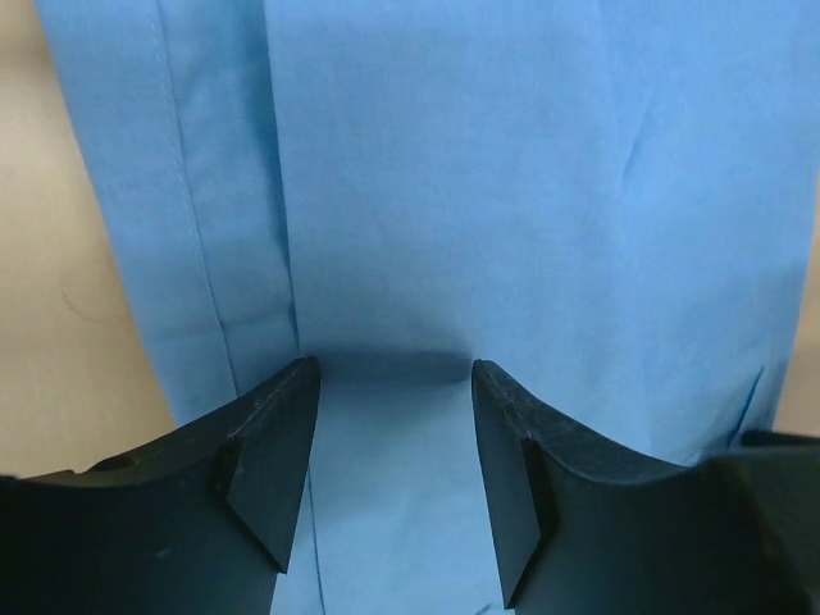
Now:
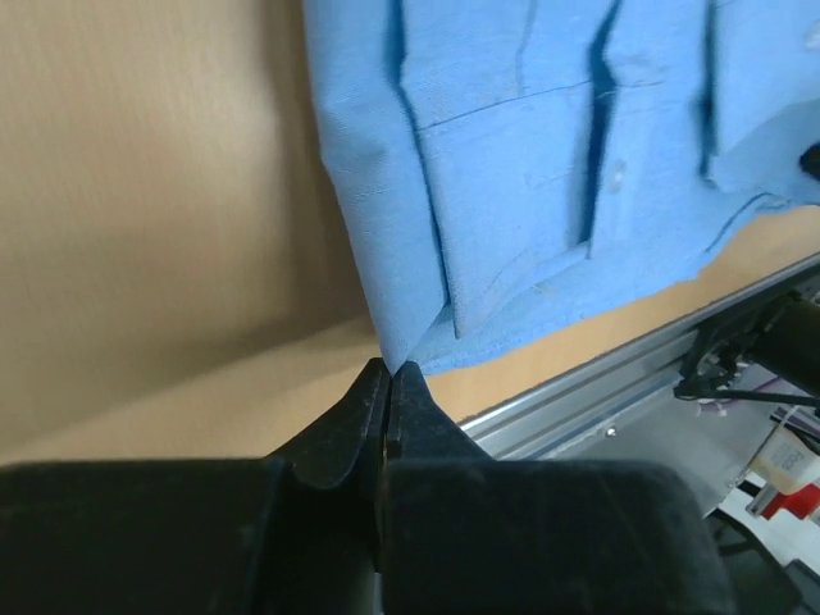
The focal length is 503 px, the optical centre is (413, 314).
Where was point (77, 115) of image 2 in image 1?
out of view
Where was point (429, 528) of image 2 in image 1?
on the gripper
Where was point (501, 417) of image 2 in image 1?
out of view
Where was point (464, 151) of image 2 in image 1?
out of view
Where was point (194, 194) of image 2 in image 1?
out of view
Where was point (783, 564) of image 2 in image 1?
out of view
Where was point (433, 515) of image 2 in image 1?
on the gripper
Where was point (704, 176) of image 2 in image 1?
out of view
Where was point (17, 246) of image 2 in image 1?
out of view
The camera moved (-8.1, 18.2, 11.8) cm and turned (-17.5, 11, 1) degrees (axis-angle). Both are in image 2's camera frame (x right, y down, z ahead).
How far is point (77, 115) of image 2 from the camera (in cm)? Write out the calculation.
Same point in image 1: out of view, so can't triangulate
Estimated depth ≈ 9.5 cm
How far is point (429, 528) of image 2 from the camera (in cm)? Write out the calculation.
Same point in image 1: it moves with the camera, so can't triangulate
Estimated depth ≈ 3.1 cm
